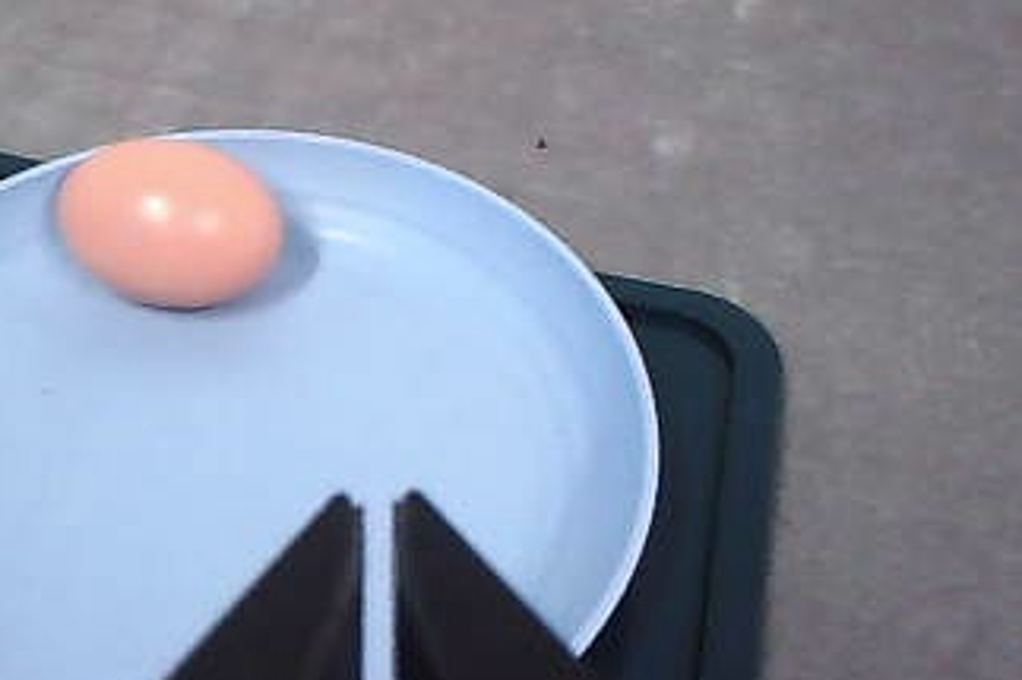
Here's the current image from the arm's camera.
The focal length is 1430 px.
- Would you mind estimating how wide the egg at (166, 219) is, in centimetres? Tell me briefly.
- Something like 5.6 cm.
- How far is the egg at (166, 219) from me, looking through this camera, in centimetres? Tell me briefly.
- Close to 35.0 cm.
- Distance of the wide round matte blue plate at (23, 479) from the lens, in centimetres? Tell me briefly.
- The depth is 33.4 cm.
